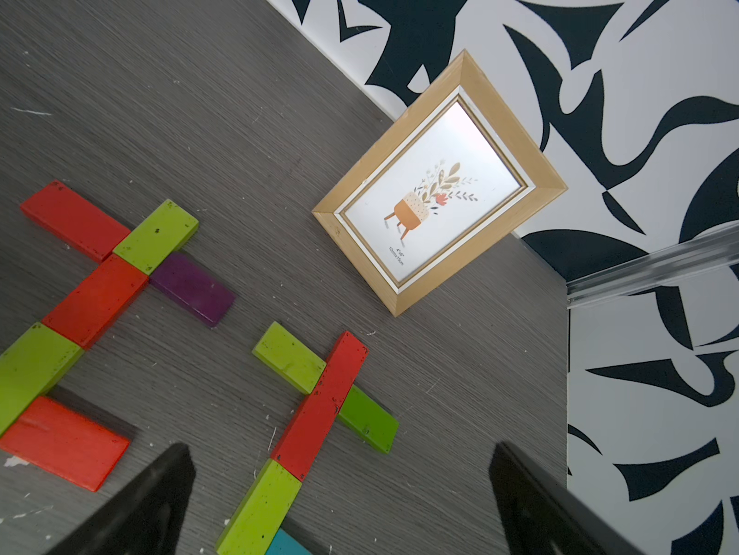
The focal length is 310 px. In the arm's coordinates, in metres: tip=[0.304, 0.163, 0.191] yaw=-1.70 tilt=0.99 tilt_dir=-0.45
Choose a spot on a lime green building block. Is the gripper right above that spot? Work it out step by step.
Lime green building block: at (245, 538)
Spot straight below the gripper: (248, 448)
Offset right in the picture ≈ 0.003 m
Offset up in the picture ≈ -0.050 m
Picture right, in the arm's axes = (cos(yaw), sin(yaw)) = (cos(-1.70), sin(-1.70)) = (-0.129, -0.992)
Picture up, in the arm's axes = (-sin(yaw), cos(yaw)) = (0.992, -0.129)
Move = offset right × picture right + offset up × picture up = 0.003 × (-0.129, -0.992) + (-0.050) × (0.992, -0.129) = (-0.050, 0.003) m
Goal = tip + move = (0.304, 0.163) + (-0.050, 0.003) = (0.254, 0.166) m
Length of the move = √((-0.050)² + 0.003²) = 0.050 m
Lined up (within 0.02 m)? 0.050 ≥ 0.02, so no
